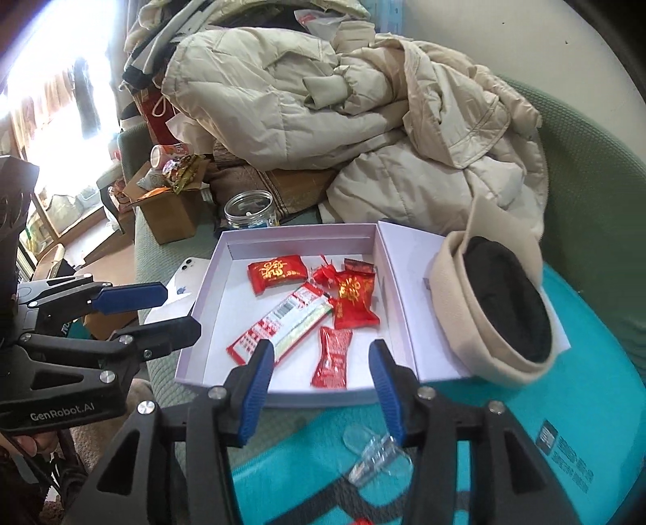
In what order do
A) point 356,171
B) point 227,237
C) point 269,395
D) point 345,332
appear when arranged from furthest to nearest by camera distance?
1. point 356,171
2. point 227,237
3. point 345,332
4. point 269,395

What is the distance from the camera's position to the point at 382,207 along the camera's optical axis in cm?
36.4

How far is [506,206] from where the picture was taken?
315mm

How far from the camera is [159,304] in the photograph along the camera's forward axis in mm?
154

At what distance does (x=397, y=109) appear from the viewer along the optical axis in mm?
339

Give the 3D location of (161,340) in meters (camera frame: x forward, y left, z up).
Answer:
(0.107, 0.083, -0.032)

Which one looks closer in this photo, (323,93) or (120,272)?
(323,93)

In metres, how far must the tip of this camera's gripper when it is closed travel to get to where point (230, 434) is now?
0.074

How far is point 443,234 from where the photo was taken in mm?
369

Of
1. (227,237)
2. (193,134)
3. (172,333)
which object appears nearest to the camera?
(172,333)

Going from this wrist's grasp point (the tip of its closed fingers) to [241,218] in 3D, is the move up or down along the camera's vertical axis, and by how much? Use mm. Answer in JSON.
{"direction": "up", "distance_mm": 120}

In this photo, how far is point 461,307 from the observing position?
19.4 centimetres

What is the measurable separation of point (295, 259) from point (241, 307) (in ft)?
0.334

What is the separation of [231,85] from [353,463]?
0.499m

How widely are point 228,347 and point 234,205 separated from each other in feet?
0.710

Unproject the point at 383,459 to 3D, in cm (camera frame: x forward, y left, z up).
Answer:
(18.7, -6.1, -17.4)

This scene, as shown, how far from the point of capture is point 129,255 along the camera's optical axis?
1.876ft

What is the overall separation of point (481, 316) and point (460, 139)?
33.1cm

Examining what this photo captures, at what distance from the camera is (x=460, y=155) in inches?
12.89

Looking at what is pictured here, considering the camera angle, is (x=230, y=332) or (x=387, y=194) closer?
(x=230, y=332)

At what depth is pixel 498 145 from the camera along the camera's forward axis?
1.019 ft

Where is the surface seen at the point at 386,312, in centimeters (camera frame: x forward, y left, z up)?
(29.1, -7.9, -4.0)

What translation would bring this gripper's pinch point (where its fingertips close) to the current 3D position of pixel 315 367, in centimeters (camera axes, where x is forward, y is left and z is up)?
(12.5, 0.6, -5.8)

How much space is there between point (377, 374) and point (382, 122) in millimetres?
386

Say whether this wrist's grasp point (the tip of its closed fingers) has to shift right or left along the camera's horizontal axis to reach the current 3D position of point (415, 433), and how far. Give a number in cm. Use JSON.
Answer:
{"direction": "right", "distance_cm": 2.8}

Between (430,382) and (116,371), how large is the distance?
22.0 cm

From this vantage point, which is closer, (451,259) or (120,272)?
(451,259)
